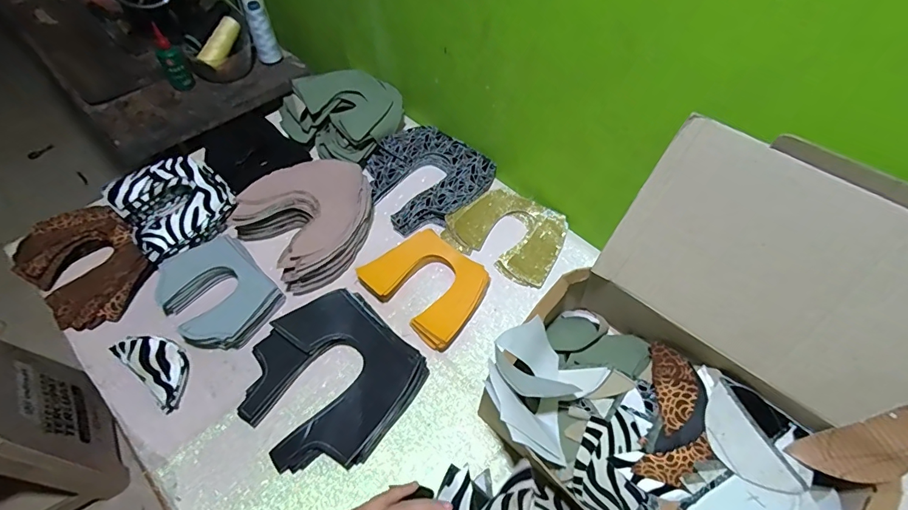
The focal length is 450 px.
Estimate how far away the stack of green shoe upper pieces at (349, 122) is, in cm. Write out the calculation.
Edge pixels: (281, 116), (404, 117)
True size ≈ 21.1 cm
Apparent size = √((404 - 281)² + (117 - 116)²) = 123 px
Depth = focal length · true size / apparent size = 450 · 21.1 / 123 = 77.2 cm
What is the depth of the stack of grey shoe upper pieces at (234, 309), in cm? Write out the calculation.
Edge pixels: (173, 256), (246, 342)
True size ≈ 15.0 cm
Apparent size = √((246 - 173)² + (342 - 256)²) = 113 px
Depth = focal length · true size / apparent size = 450 · 15.0 / 113 = 59.7 cm
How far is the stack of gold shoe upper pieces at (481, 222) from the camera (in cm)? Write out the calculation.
Edge pixels: (446, 216), (552, 269)
True size ≈ 17.7 cm
Apparent size = √((552 - 446)² + (269 - 216)²) = 119 px
Depth = focal length · true size / apparent size = 450 · 17.7 / 119 = 66.9 cm
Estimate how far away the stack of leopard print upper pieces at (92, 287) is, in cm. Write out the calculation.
Edge pixels: (37, 223), (118, 320)
True size ≈ 17.5 cm
Apparent size = √((118 - 37)² + (320 - 223)²) = 126 px
Depth = focal length · true size / apparent size = 450 · 17.5 / 126 = 62.5 cm
